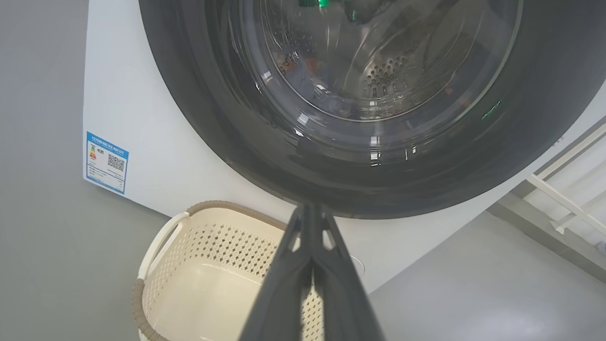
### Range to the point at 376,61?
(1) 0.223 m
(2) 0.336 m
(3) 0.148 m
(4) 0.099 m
2

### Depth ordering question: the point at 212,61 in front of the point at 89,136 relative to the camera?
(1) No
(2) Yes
2

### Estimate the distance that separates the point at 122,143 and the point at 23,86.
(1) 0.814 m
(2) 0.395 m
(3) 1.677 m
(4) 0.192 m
2

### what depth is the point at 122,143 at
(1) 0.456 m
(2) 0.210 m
1

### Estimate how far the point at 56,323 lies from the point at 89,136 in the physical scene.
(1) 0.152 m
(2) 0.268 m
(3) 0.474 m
2

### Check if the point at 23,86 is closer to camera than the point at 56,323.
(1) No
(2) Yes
1

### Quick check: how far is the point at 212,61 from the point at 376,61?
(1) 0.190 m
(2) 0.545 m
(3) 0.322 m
1

